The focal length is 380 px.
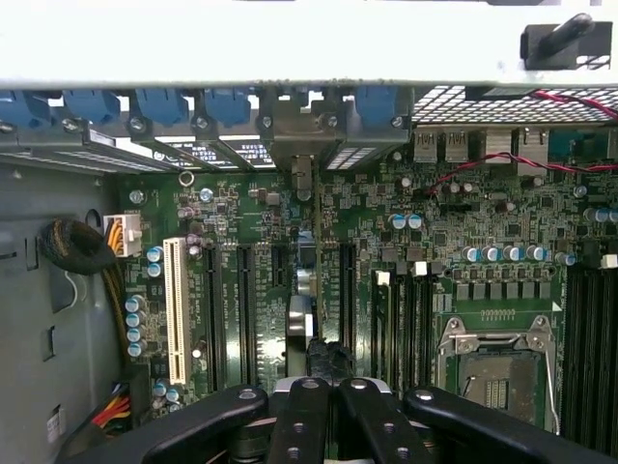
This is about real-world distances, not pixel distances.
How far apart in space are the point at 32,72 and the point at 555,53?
10.9 centimetres

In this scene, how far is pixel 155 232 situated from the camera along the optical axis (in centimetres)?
22.8

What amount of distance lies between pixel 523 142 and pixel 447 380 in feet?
0.487

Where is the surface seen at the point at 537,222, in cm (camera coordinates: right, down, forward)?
(14.2, -0.8, 23.4)

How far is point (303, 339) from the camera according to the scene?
16.5cm

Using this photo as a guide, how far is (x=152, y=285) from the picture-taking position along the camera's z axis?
22.8 centimetres

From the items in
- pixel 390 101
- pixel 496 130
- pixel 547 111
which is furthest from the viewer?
pixel 496 130

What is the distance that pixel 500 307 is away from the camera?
237 millimetres

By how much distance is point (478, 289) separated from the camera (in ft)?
0.765

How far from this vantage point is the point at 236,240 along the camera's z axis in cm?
23.0

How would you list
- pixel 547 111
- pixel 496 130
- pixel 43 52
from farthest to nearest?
pixel 496 130 → pixel 547 111 → pixel 43 52

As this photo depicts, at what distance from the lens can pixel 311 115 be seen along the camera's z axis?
116 millimetres

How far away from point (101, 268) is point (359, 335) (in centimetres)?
14.9

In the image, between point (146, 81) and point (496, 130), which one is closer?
point (146, 81)

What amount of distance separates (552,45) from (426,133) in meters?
0.133

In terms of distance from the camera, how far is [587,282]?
23.6 centimetres

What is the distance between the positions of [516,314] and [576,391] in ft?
0.218

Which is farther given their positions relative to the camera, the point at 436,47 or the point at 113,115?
the point at 113,115

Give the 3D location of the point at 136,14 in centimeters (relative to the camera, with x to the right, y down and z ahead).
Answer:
(-3.4, -4.4, 7.5)

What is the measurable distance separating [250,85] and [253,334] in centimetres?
18.1

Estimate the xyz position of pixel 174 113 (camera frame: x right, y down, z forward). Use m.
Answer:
(-0.038, -0.035, 0.108)

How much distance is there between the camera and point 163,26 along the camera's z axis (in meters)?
0.076
